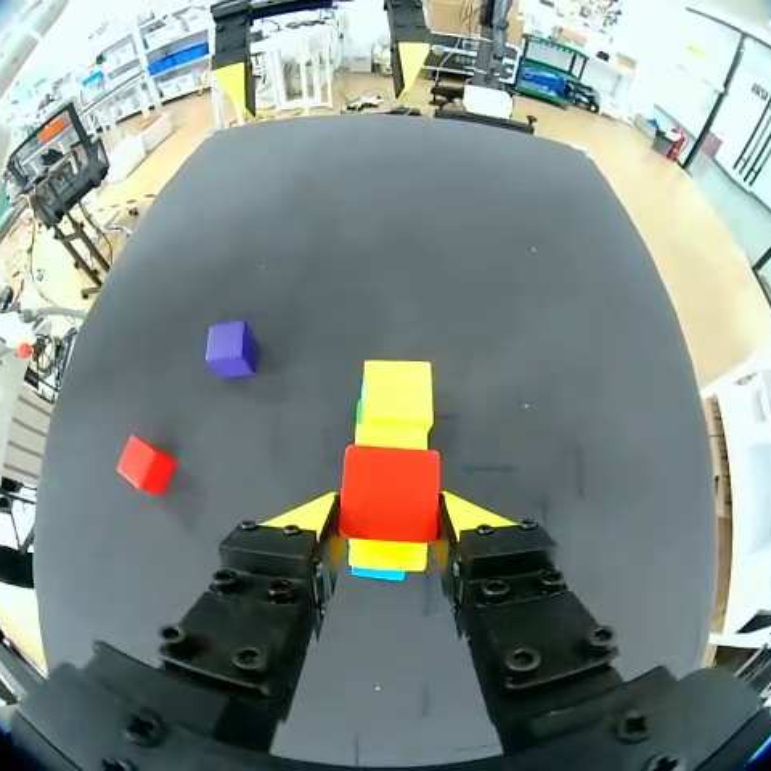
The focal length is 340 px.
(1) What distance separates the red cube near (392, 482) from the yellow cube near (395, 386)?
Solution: Looks like 59 mm.
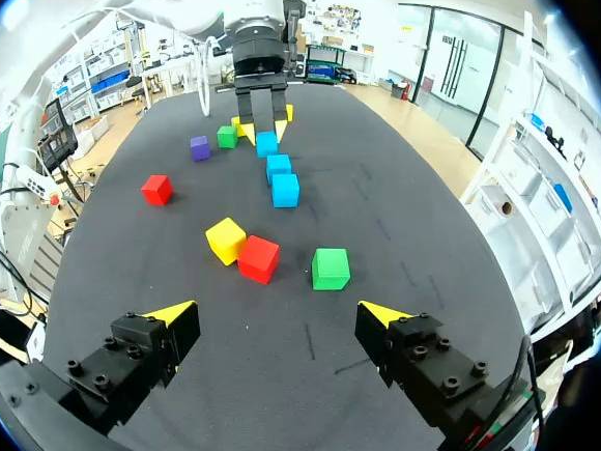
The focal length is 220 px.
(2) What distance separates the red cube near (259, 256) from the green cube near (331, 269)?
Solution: Looks like 65 mm.
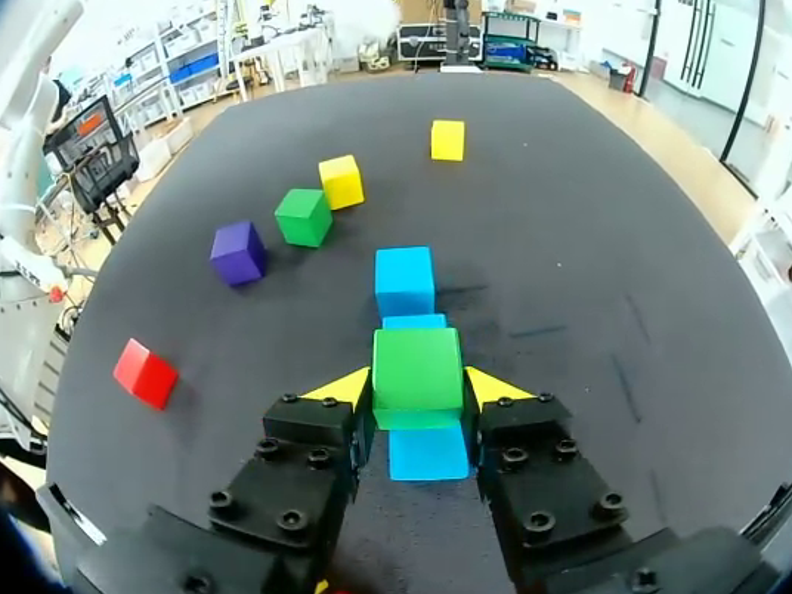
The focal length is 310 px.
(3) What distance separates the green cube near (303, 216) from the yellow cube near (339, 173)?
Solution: Looks like 53 mm.
